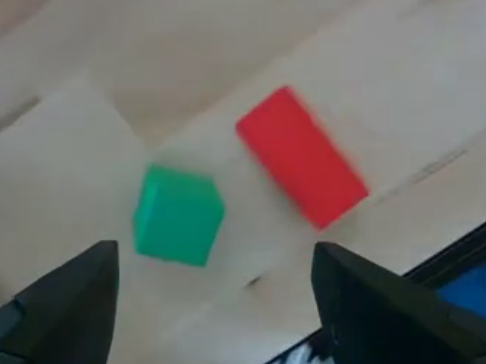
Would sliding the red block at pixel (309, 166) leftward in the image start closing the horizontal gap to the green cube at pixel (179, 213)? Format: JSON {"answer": "yes"}
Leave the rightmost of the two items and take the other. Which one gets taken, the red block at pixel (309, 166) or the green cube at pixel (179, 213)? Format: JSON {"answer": "the green cube"}
